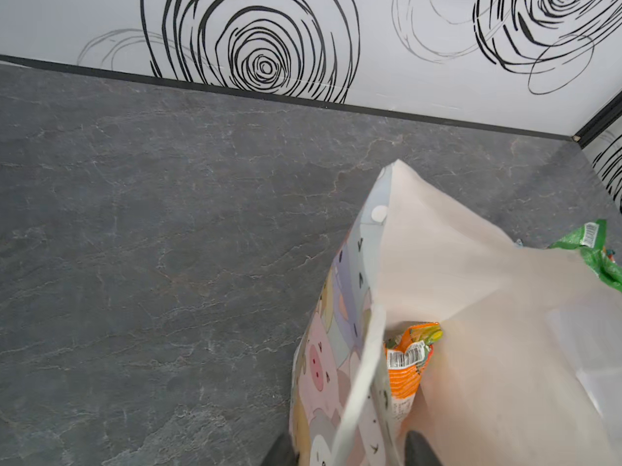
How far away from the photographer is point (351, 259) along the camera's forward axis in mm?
144

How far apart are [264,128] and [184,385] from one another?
1.130ft

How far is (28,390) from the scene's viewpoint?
11.92 inches

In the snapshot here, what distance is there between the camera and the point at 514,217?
0.543m

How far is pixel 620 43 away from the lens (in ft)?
1.890

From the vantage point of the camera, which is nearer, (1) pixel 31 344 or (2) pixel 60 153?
(1) pixel 31 344

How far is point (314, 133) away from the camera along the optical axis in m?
0.534

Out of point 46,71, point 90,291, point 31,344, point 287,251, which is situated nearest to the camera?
point 31,344

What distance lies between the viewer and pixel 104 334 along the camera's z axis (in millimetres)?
335

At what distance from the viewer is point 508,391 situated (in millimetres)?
215

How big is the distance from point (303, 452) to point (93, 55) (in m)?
0.566

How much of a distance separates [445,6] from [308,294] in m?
0.463

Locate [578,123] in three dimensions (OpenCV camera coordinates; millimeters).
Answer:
(634, -241, 722)

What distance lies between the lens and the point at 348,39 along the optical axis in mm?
541

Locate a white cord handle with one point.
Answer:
(356, 392)

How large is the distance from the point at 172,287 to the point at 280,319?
0.117 metres

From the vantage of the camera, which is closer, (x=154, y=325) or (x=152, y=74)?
(x=154, y=325)

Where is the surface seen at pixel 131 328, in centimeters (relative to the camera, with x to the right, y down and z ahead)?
(-17.2, 8.9, 34.2)
